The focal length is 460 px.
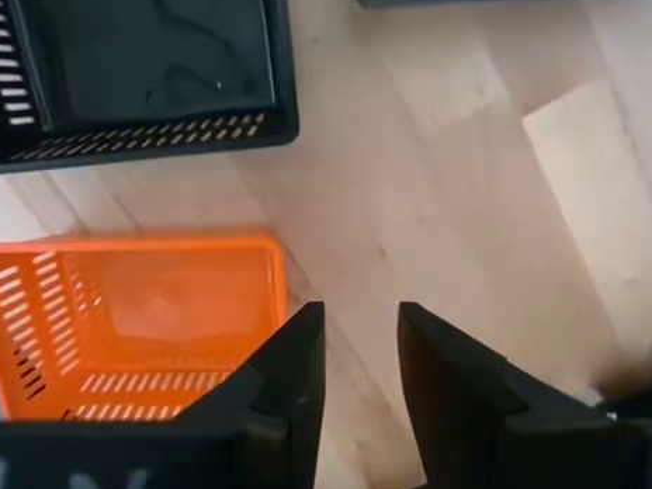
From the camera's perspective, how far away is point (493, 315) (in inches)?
10.17

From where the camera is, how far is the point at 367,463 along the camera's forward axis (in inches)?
11.52

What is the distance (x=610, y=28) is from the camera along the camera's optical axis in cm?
21.2

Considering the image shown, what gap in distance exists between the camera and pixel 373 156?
23.6 centimetres

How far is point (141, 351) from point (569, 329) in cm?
25.3

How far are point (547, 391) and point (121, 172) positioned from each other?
0.238 m

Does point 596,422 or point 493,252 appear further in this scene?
point 493,252

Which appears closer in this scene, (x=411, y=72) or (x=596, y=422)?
(x=596, y=422)

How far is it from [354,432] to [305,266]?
0.374 ft

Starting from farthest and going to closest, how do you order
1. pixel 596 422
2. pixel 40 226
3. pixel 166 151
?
pixel 40 226, pixel 166 151, pixel 596 422

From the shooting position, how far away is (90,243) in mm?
208

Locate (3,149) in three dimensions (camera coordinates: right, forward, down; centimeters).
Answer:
(-15.8, 22.0, -4.6)

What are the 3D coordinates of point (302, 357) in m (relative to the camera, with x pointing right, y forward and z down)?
(-0.004, 0.072, 0.018)

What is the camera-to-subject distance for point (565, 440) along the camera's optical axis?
46 millimetres

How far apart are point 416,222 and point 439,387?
0.171 m

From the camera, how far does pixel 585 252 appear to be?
24.5 cm

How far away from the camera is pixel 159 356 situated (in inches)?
10.91

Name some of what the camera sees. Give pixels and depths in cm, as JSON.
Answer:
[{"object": "orange basket", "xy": [124, 321], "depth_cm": 27.3}]
